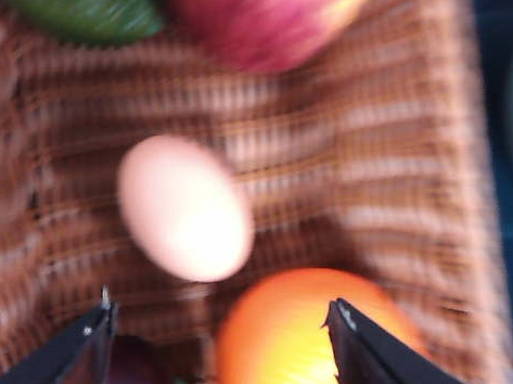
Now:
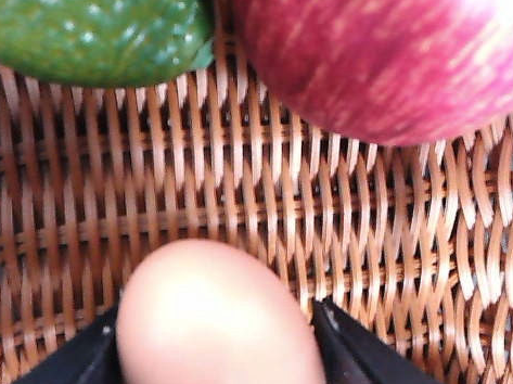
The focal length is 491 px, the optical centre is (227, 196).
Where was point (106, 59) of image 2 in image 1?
[100, 25]
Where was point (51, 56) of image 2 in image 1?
[70, 23]
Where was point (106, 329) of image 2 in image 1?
on the gripper
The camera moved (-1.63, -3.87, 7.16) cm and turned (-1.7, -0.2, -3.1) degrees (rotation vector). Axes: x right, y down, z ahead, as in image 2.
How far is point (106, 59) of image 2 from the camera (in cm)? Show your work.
In image 1: (100, 25)
Lens distortion: small
Corrected for the turn = (100, 25) rotated by (1.7, 0.2, 3.1) degrees = (110, 2)
Shift in y = 2 - 59 = -57 px
Pixels from centre = 2 - 196 = -194 px
Depth = (focal length · move down - pixels from centre · move ahead) / shift = (491 · (-3.87) - (-194) · 7.16) / (-57) = (-1900.17 - (-1389.04)) / (-57) = -511.13 / (-57) = 9.0 cm
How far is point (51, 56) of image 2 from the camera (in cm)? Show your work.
In image 1: (70, 23)
Lens distortion: small
Corrected for the turn = (70, 23) rotated by (1.7, 0.2, 3.1) degrees = (80, -2)
Shift in y = -2 - 56 = -58 px
Pixels from centre = -2 - 196 = -198 px
Depth = (focal length · move down - pixels from centre · move ahead) / shift = (491 · (-3.87) - (-198) · 7.16) / (-58) = (-1900.17 - (-1417.68)) / (-58) = -482.49 / (-58) = 8.3 cm
